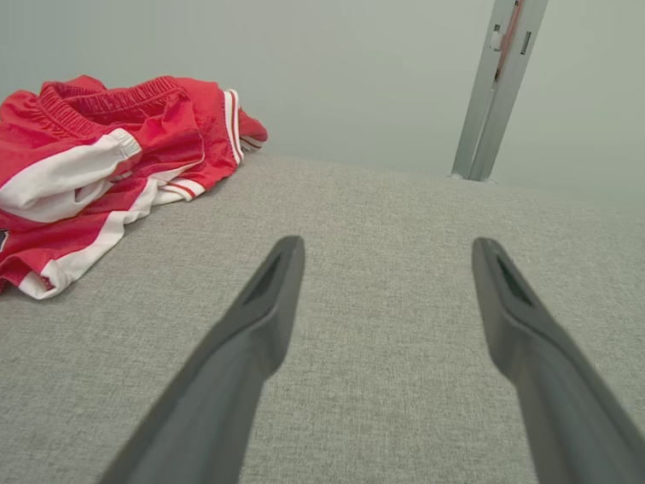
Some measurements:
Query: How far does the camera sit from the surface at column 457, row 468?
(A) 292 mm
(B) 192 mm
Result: B
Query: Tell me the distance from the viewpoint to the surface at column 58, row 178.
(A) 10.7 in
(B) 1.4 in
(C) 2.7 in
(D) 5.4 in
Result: A
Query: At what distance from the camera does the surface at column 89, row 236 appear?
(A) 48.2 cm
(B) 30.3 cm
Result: B
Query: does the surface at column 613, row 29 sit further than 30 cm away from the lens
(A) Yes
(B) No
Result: A
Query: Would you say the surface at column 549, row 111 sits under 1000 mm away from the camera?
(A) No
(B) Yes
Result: B
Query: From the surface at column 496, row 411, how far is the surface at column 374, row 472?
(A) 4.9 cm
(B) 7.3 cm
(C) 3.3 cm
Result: B
